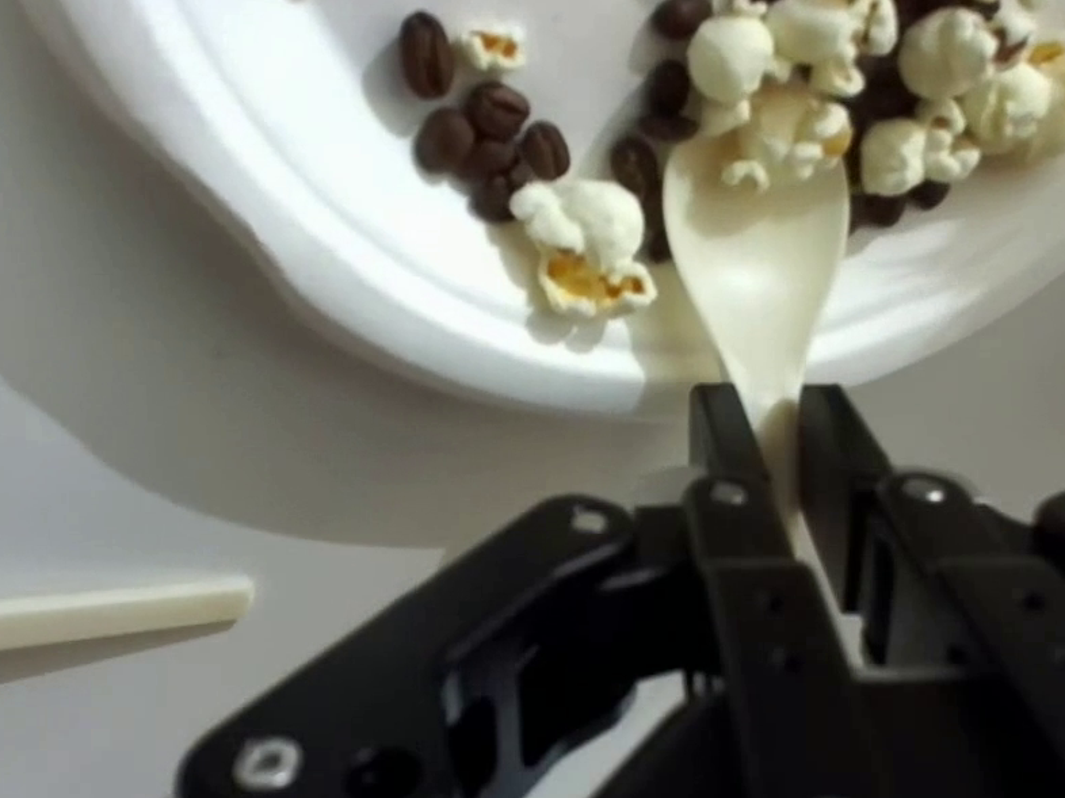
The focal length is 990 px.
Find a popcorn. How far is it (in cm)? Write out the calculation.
Position in the image: (580, 214)
Edge pixels: (572, 179), (594, 316)
Apparent size = √((594 − 572)² + (316 − 179)²) = 139 px
Physical size ≈ 2.4 cm
Depth = focal length × physical size / apparent size = 990 × 2.4 / 139 = 17.1 cm
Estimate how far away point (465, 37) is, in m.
0.152
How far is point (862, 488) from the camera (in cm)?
13.4
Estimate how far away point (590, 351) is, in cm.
17.6
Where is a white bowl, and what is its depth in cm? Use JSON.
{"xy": [237, 61], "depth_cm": 14.1}
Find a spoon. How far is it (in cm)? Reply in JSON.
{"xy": [760, 241], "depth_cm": 18.1}
